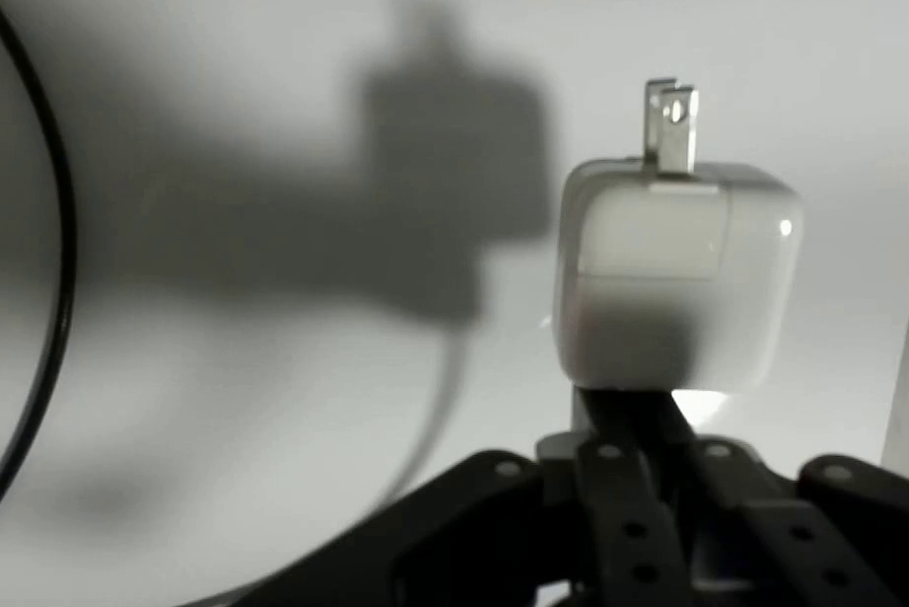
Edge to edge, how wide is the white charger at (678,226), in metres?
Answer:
0.046 metres
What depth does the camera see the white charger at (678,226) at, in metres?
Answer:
0.135 metres
